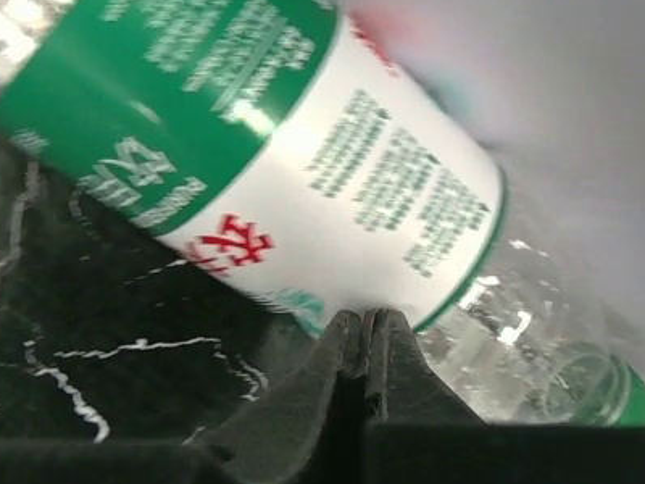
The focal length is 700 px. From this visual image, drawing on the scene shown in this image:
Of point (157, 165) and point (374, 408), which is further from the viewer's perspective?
point (157, 165)

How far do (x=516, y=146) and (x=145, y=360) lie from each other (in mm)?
101

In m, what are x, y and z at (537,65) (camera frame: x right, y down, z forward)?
(0.038, -0.031, 0.119)

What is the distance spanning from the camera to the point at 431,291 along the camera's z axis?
0.459 feet

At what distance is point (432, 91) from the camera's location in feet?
0.488

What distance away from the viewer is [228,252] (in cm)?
13.2

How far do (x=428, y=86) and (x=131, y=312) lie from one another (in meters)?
0.087

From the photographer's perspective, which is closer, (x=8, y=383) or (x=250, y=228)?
(x=250, y=228)

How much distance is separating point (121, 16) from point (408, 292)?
71 mm

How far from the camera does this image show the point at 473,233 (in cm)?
14.2

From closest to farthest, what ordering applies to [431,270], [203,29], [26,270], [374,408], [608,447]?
[608,447] → [374,408] → [203,29] → [431,270] → [26,270]

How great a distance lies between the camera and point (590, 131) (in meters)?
0.129

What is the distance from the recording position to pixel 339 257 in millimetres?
133

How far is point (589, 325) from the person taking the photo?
197 mm

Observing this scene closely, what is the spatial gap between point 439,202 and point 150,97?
0.188 feet

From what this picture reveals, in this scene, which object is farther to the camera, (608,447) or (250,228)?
(250,228)

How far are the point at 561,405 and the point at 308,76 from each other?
12.7 cm

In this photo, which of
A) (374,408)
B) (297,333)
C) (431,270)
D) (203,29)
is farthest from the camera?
(297,333)

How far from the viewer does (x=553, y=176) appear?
0.153m

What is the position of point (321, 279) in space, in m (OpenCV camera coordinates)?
(0.000, 0.007, 0.135)

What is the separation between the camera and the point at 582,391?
0.642ft

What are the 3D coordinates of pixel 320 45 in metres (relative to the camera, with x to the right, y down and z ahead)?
(0.000, -0.035, 0.127)

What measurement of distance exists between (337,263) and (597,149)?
5.6 centimetres
